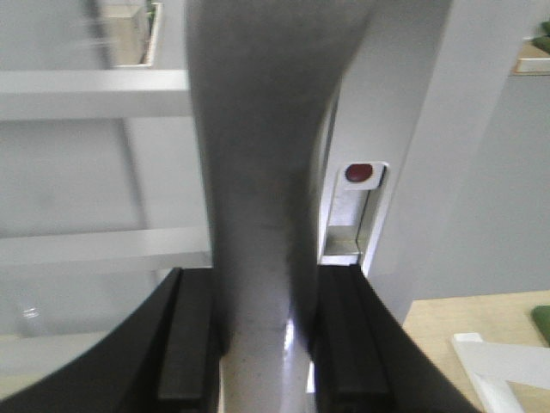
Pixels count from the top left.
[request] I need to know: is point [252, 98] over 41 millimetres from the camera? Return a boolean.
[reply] True
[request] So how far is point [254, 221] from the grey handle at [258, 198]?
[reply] Approximately 5 millimetres.
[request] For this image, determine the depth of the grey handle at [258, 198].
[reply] Approximately 79 millimetres.
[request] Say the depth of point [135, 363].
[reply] Approximately 74 millimetres.
